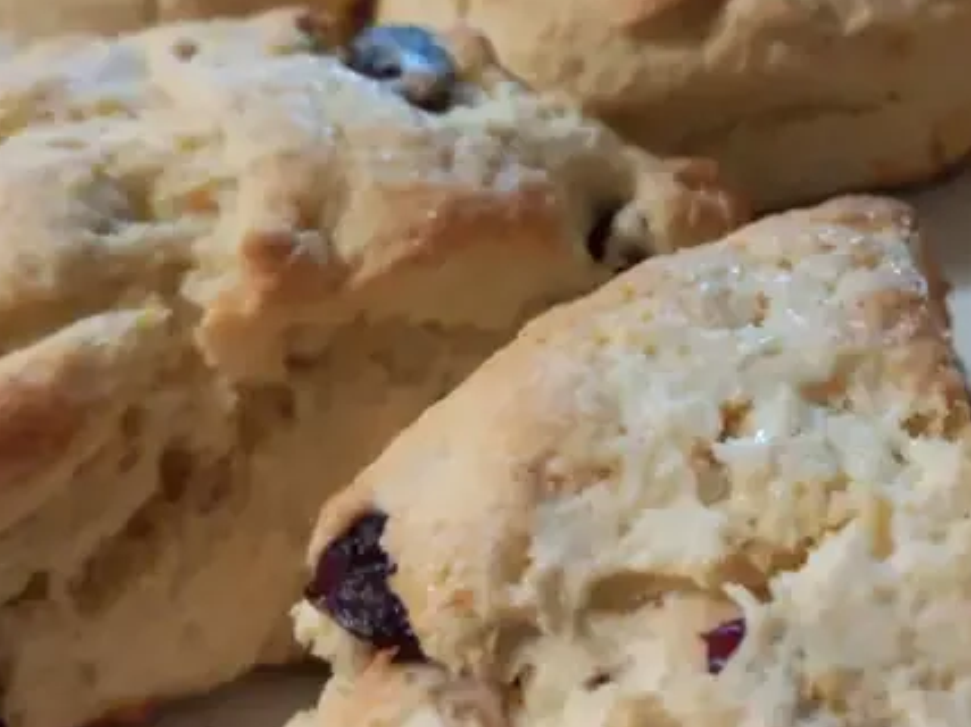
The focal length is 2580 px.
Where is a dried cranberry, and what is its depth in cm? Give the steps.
Position in the image: (364, 589)
Edges: (342, 535), (396, 659)
Size in pixels = sqrt((396 - 342)^2 + (659 - 535)^2) = 135 px
True size ≈ 1.2 cm
Depth = focal length * true size / size in pixels = 2580 * 1.2 / 135 = 22.9 cm
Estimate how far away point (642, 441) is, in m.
0.227
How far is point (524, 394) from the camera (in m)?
0.232
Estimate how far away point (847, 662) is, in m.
0.211
